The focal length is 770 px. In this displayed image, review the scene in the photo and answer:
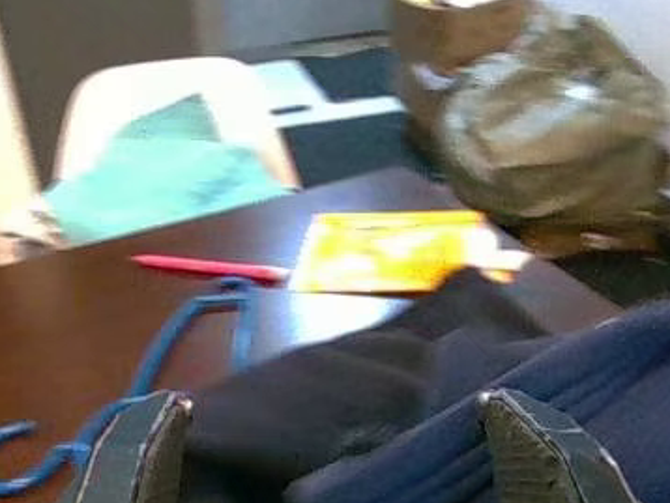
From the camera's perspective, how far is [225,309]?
52.2 centimetres

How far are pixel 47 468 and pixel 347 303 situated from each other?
0.221 meters

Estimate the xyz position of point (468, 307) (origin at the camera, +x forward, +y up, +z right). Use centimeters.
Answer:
(46.9, -3.4, 8.0)

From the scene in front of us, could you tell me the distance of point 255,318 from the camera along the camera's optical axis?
0.510 m

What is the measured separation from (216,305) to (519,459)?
439 millimetres

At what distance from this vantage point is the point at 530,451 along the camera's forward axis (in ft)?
0.322

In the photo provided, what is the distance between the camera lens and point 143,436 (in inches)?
3.67

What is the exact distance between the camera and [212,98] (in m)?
0.946

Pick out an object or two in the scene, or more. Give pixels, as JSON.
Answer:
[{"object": "blue wire hanger", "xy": [158, 352]}]

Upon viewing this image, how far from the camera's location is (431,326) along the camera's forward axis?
464mm

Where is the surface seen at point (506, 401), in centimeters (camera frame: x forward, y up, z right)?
(11.1, -2.2, 2.4)

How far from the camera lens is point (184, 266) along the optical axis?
1.853 feet

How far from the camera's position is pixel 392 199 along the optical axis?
2.134ft

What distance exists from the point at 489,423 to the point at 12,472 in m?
0.344
